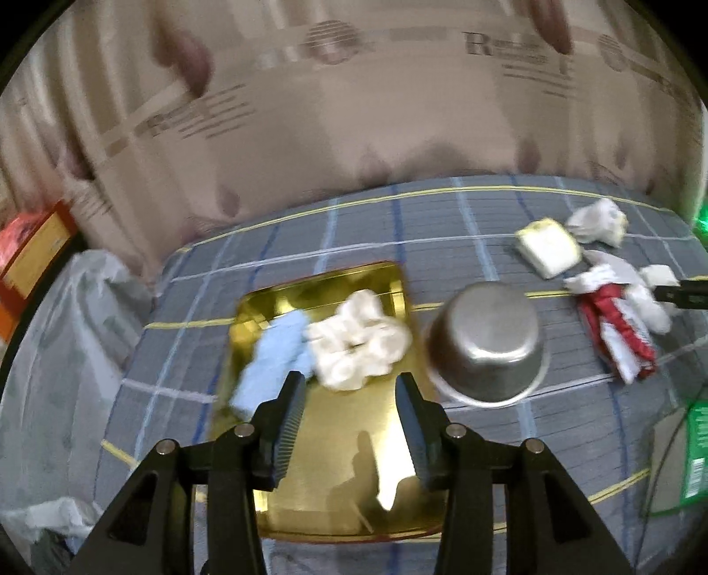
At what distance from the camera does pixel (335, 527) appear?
0.159 meters
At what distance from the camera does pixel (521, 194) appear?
0.354 meters
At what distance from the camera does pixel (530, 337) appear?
0.184 meters
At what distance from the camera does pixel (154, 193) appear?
0.415 meters
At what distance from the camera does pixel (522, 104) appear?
0.277 meters
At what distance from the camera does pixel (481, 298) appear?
0.217 meters
